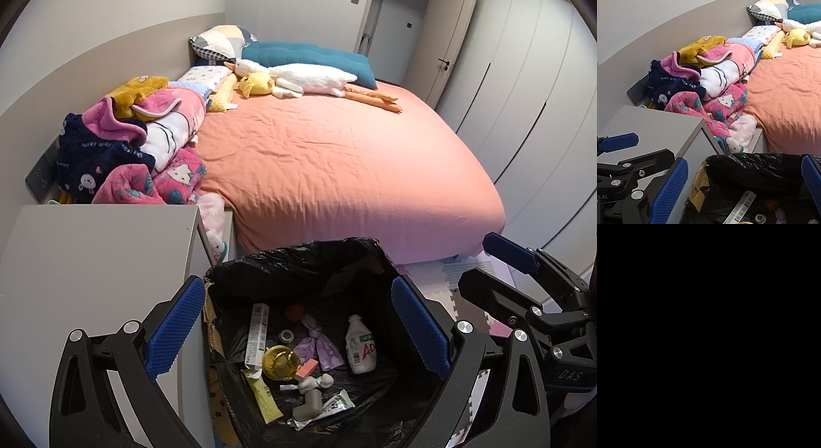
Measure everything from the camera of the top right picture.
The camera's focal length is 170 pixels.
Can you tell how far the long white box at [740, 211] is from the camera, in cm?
About 44.5 centimeters.
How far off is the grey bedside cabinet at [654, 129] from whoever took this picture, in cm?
About 47.4 centimeters.
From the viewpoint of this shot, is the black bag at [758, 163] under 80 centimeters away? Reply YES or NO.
YES.
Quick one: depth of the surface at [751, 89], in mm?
About 903 millimeters.
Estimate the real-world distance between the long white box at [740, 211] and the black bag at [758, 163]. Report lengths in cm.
About 18.2 centimeters.
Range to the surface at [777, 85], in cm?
About 85.6 centimeters.
